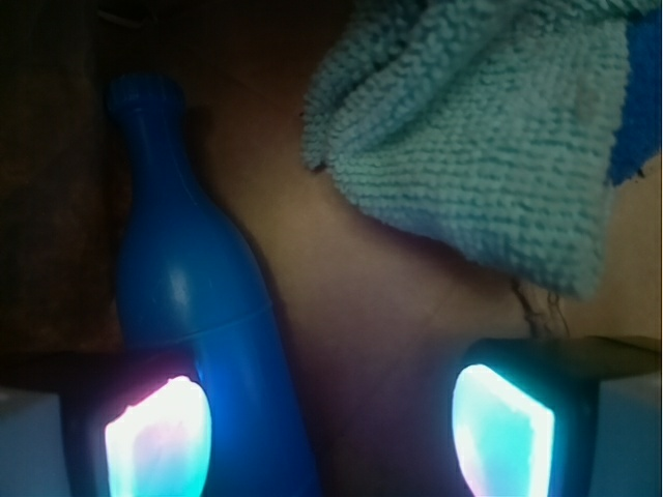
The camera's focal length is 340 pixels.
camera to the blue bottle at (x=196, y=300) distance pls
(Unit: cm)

8 centimetres

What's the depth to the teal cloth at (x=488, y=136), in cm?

6 centimetres

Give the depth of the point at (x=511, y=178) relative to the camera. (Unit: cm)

5 centimetres

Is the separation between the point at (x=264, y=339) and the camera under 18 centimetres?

yes

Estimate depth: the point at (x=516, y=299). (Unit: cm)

9 centimetres

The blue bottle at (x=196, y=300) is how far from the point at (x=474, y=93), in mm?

72 millimetres

